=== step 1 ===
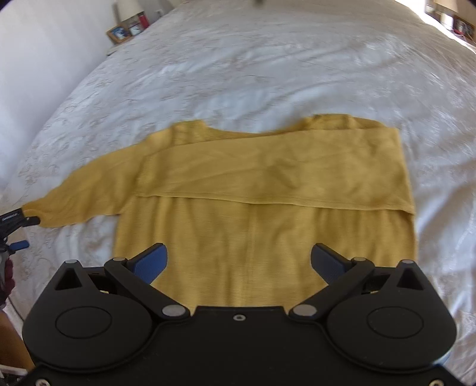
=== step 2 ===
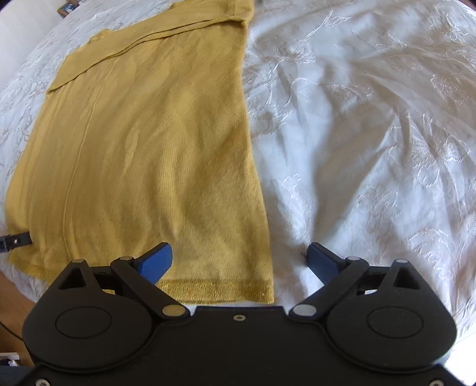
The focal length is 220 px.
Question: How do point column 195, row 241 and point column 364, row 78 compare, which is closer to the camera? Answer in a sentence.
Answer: Between point column 364, row 78 and point column 195, row 241, the nearer to the camera turns out to be point column 195, row 241.

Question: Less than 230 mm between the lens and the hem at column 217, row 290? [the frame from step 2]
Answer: Yes

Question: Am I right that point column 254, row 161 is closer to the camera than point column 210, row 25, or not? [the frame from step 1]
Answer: Yes

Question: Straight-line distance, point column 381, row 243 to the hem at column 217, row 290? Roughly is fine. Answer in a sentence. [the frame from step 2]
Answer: The straight-line distance between point column 381, row 243 and the hem at column 217, row 290 is 109 mm.

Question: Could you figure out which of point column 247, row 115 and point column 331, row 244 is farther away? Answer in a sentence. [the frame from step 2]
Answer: Out of point column 247, row 115 and point column 331, row 244, the one further from the camera is point column 247, row 115.

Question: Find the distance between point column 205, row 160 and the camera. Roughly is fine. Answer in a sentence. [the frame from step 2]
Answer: The distance from the camera to point column 205, row 160 is 154 mm.

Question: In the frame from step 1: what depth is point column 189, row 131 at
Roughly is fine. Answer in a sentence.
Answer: Point column 189, row 131 sits 332 mm from the camera.

